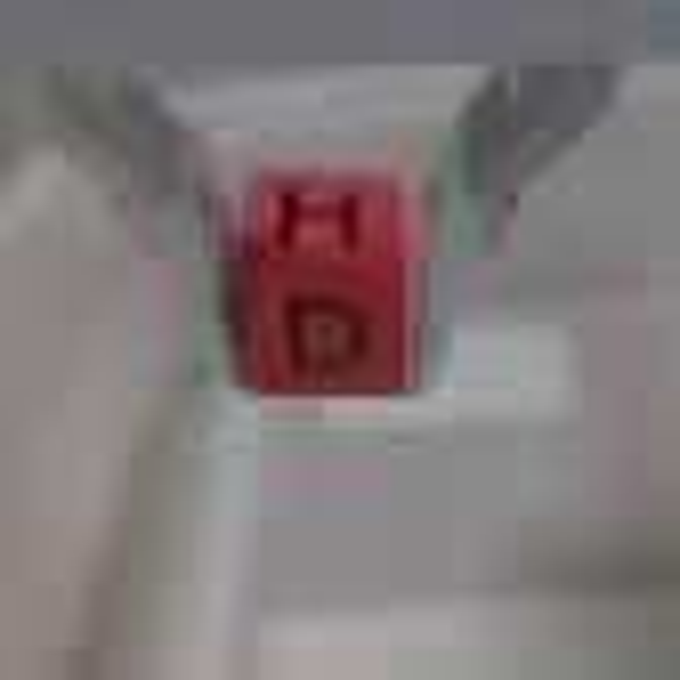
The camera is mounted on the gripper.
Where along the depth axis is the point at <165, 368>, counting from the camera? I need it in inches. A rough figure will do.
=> 14
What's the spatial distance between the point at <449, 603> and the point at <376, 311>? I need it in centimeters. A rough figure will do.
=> 12
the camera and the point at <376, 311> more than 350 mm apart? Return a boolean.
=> False
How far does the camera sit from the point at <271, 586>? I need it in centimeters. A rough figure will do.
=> 26
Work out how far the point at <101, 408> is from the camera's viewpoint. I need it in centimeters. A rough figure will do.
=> 31
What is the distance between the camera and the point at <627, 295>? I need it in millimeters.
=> 332
